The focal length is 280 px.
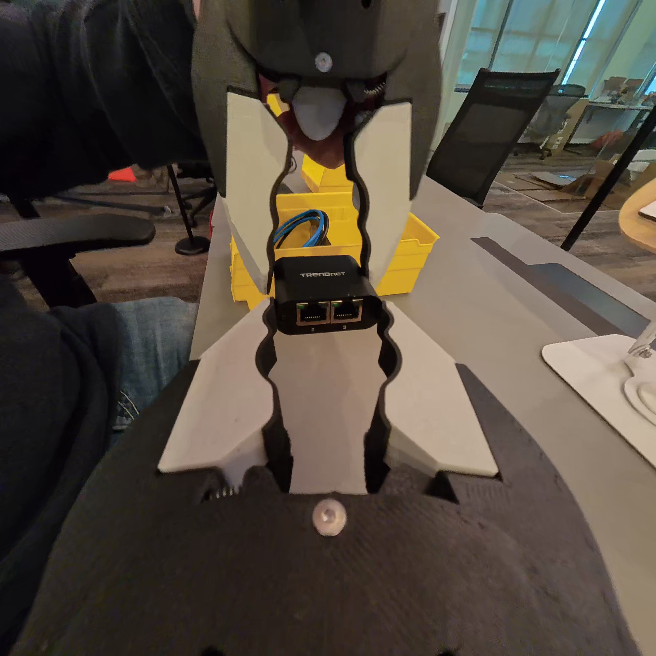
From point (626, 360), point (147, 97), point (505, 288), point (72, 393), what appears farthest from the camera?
point (505, 288)

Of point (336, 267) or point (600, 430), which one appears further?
point (600, 430)

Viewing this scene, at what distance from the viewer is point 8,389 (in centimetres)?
19.1

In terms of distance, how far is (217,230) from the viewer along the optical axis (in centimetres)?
60.8

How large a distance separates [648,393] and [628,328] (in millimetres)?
156

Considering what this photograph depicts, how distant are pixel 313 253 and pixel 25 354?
0.283 m

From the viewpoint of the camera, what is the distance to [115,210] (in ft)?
7.802

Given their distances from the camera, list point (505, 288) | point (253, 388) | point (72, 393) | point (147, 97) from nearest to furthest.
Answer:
point (253, 388)
point (147, 97)
point (72, 393)
point (505, 288)

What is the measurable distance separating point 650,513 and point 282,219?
58.7cm

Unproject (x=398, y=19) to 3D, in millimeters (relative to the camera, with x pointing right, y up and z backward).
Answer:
(27, 117, -104)

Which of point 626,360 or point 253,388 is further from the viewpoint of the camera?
point 626,360

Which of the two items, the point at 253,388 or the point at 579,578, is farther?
the point at 253,388

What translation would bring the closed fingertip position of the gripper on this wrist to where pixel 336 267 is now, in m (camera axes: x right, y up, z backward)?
(0.005, 0.020, -0.005)

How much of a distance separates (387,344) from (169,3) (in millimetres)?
234

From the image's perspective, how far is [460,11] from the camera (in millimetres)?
3704

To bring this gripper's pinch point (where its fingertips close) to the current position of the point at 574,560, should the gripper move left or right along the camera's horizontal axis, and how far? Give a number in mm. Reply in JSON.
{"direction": "right", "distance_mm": 43}

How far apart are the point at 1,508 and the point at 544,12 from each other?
274.06 inches

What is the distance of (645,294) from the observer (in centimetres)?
175.0

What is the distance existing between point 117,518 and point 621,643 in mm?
84

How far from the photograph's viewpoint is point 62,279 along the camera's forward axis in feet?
1.475

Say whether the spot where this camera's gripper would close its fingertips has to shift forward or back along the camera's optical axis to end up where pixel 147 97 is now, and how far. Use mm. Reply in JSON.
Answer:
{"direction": "forward", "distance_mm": 58}

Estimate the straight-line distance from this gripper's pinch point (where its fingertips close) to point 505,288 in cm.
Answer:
46.6

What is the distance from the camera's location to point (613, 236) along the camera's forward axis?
94.26 inches

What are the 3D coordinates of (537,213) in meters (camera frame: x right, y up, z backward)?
(2.063, 1.126, -2.713)

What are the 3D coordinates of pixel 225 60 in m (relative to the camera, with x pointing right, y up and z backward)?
(-0.040, 0.105, -0.108)

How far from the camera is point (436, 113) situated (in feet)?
0.405

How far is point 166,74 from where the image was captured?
7.33 inches
